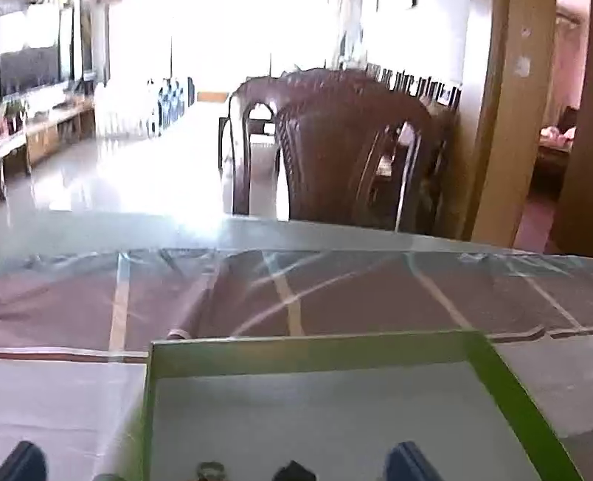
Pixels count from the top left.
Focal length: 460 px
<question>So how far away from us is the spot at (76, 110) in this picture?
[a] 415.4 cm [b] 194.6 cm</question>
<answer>a</answer>
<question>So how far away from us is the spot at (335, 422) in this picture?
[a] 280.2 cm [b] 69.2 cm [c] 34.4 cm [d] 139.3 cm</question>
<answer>c</answer>
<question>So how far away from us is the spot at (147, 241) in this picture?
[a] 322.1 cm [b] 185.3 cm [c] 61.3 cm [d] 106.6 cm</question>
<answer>c</answer>
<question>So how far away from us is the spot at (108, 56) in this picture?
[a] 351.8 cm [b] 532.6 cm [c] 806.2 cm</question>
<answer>b</answer>
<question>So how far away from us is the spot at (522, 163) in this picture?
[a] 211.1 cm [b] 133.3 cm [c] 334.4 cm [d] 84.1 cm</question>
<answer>a</answer>
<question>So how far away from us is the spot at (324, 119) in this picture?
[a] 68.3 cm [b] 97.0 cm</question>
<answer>b</answer>
